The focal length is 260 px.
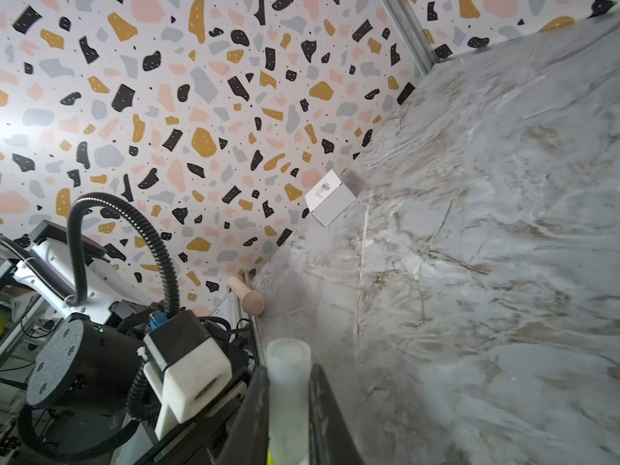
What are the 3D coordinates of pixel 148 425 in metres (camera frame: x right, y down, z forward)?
(-0.131, 0.146, 0.202)

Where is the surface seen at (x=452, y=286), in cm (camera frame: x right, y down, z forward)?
(16.3, 5.9, 31.8)

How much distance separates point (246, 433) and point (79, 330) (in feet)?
0.661

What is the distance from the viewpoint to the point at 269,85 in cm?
62.6

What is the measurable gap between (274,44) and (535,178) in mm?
564

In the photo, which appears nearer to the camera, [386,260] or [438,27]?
[386,260]

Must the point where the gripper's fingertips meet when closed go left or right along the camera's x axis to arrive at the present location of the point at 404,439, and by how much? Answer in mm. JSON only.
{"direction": "right", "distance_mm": 98}

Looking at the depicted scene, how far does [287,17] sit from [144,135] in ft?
1.366

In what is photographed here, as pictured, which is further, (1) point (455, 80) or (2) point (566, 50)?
(1) point (455, 80)

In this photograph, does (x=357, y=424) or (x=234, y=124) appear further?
(x=234, y=124)

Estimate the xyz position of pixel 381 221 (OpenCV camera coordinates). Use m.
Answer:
(0.123, -0.019, 0.471)

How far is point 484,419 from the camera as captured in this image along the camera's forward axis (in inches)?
9.22

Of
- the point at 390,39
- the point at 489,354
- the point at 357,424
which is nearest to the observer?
the point at 489,354

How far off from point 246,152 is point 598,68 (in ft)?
1.986

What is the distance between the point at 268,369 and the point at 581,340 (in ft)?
0.878

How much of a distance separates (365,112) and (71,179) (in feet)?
2.430

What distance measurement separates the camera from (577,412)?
0.205 metres

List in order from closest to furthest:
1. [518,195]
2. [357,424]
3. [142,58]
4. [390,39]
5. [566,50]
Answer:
[357,424] < [518,195] < [566,50] < [142,58] < [390,39]

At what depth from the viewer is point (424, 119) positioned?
0.557 metres

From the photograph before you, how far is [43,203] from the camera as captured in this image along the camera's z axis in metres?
0.552

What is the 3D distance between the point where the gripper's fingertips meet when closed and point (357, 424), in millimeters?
261

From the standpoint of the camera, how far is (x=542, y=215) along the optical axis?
0.977 ft

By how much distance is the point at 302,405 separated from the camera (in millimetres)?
87

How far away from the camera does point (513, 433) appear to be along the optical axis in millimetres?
219

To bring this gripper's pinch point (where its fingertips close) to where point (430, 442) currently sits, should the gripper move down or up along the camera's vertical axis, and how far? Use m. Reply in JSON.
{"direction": "down", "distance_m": 0.129}

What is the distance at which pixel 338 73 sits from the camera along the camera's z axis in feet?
2.180

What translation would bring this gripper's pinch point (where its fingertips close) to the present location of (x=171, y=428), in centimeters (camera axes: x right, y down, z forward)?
(-9.0, 7.8, 8.1)
